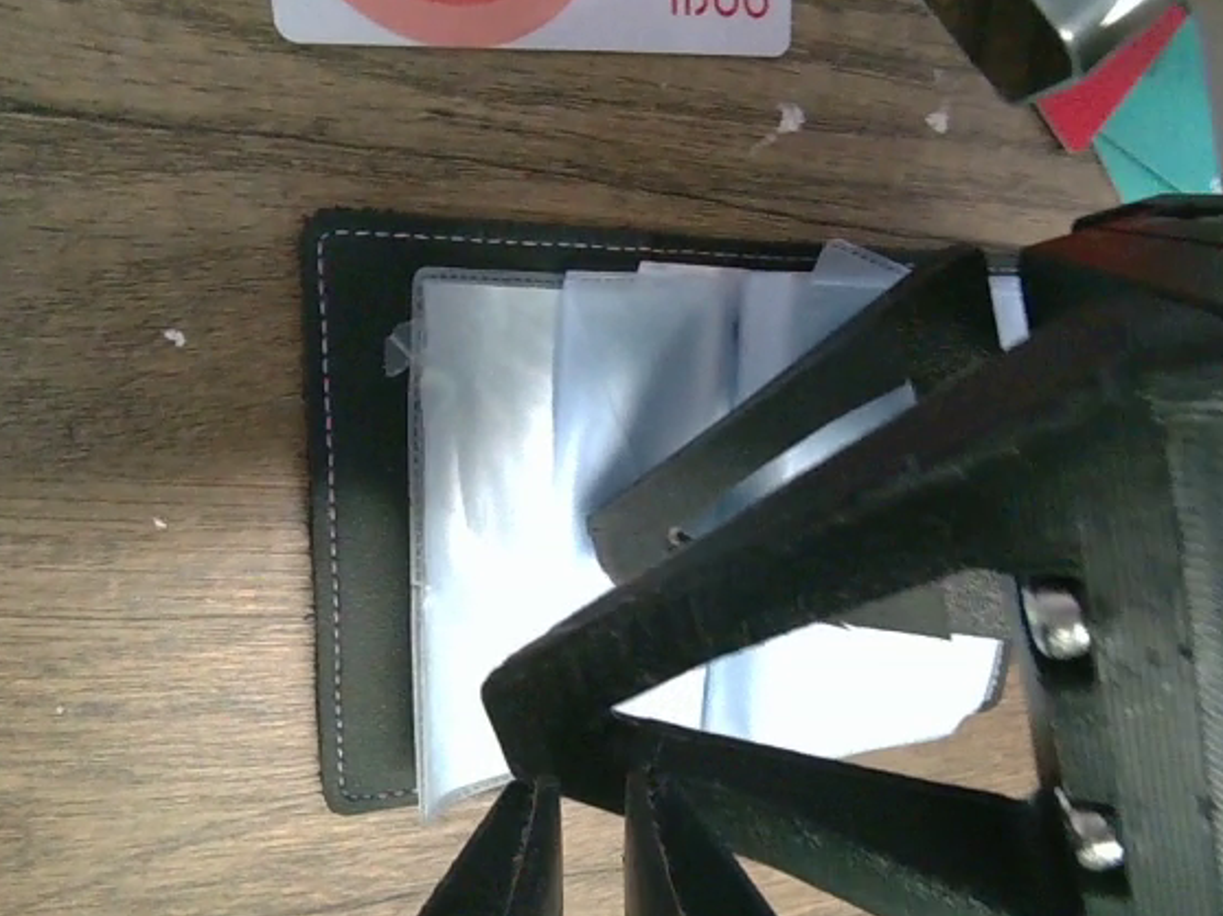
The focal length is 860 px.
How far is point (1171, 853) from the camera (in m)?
0.068
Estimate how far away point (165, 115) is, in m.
0.122
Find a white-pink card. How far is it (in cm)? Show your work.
Position in the image: (739, 18)
Edge pixels: (275, 18), (790, 18)
Apparent span = 790 − 275 = 515 px
True span ≈ 8.5 cm
Distance = focal length × true span ÷ apparent span = 860 × 8.5 ÷ 515 = 14.2 cm
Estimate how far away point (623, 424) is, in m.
0.154
